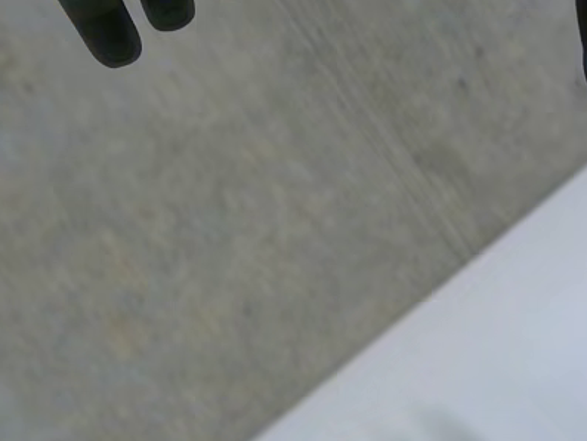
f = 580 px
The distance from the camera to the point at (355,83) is 0.563 metres.
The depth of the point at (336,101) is 0.561 metres.
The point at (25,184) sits 0.522 metres from the camera.
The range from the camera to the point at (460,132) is 0.581 metres.
